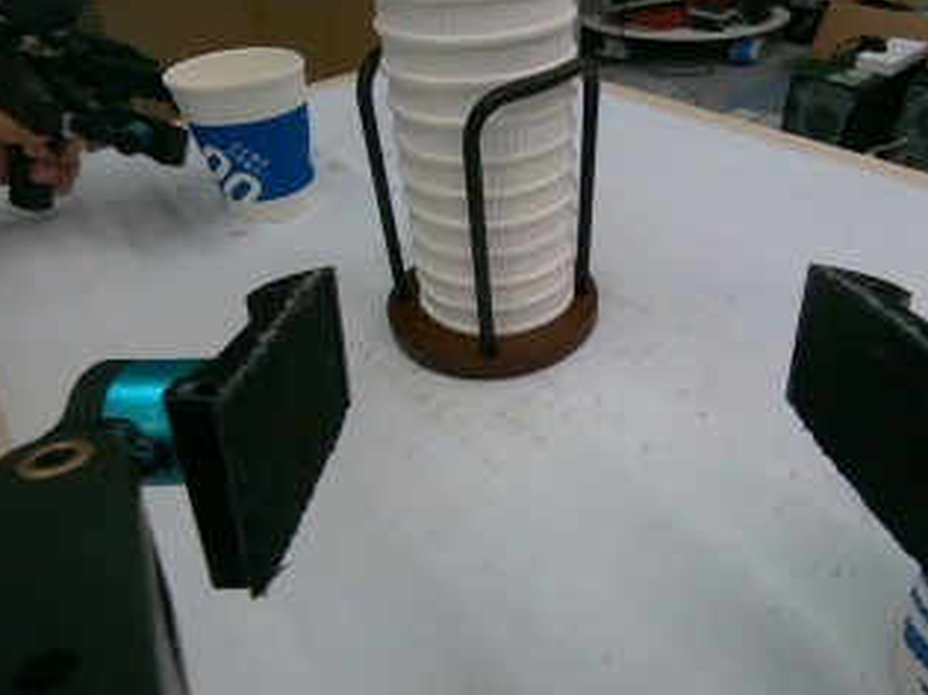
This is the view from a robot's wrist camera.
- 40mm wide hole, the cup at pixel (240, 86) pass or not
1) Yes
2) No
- 2
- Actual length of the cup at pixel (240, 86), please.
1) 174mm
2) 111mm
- 2
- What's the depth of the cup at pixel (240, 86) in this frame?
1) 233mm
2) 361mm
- 2
